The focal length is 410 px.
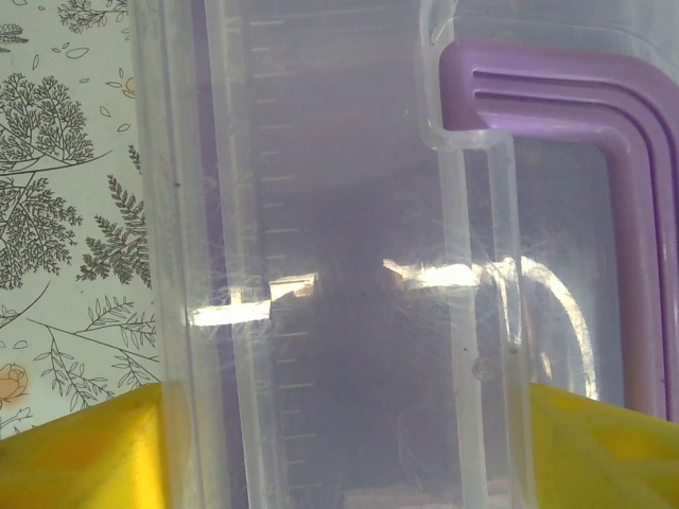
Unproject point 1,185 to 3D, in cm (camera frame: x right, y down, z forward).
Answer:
(-17.0, -3.5, 20.3)

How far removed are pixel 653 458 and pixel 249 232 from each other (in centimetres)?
17.3

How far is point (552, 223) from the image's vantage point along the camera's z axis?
0.715ft

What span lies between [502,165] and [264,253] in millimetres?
128

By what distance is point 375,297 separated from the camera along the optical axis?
0.201 metres

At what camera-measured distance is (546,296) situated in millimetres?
217

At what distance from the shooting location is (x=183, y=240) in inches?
7.89

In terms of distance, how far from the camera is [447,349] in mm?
202

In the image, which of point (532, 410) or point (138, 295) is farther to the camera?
point (138, 295)

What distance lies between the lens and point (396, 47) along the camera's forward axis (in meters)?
0.201

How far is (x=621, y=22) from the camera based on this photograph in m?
0.209

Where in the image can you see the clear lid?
[329, 212]

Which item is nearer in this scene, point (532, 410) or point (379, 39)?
point (532, 410)

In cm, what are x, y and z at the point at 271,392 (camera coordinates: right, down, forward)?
(-3.5, 6.7, 19.9)

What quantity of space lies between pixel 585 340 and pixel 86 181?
26.8 centimetres

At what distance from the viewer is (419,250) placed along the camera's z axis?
204 millimetres

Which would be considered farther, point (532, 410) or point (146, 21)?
point (146, 21)

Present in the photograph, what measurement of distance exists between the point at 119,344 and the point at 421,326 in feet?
0.494
